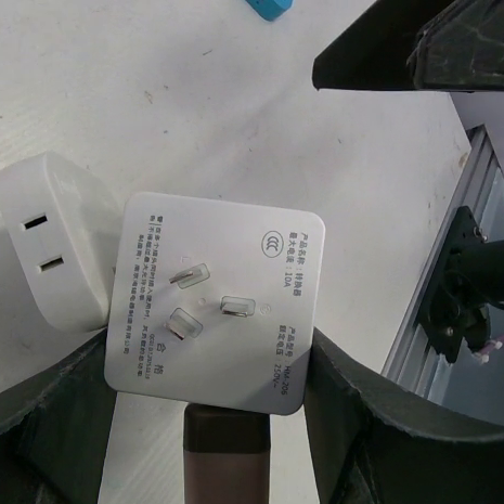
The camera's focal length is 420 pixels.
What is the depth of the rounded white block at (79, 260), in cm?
11.8
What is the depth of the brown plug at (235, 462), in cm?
12.7
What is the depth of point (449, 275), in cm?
42.9
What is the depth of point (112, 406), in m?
0.129
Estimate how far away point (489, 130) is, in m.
0.628
